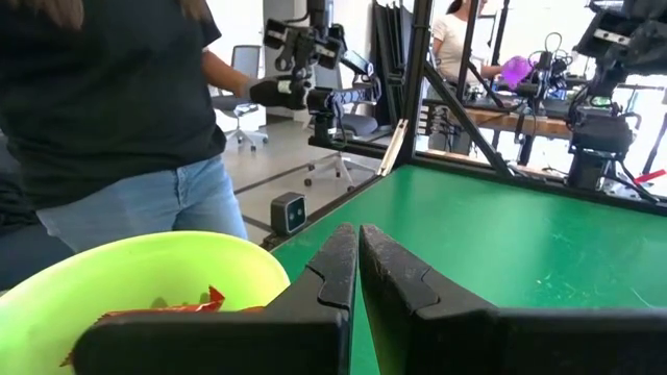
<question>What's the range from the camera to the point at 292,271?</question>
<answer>Around 0.380 m.</answer>
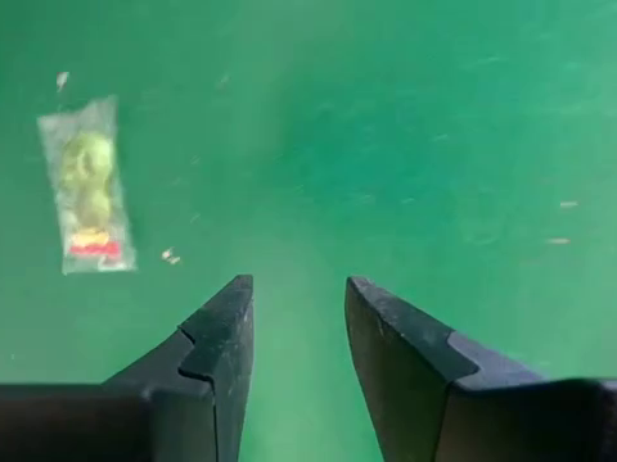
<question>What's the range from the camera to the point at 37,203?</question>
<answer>Around 0.191 m.</answer>
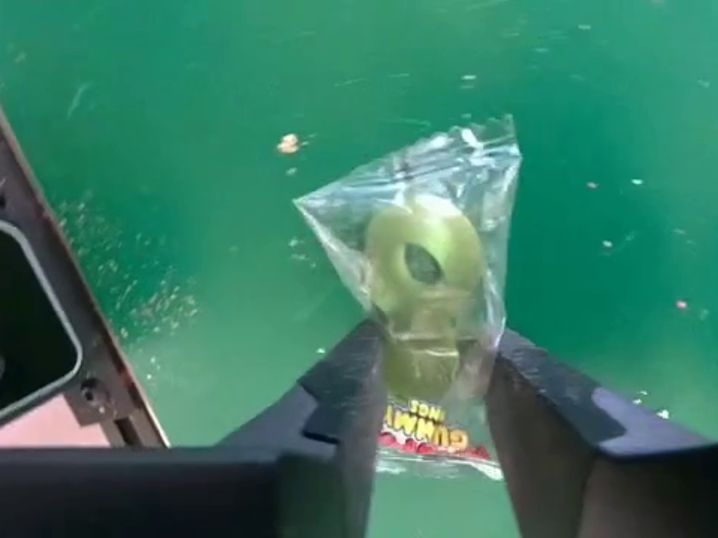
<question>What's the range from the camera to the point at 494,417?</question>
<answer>Around 0.093 m.</answer>
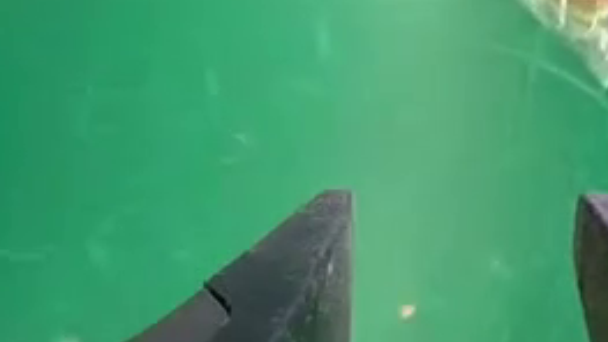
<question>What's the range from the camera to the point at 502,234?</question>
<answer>Around 0.249 m.</answer>
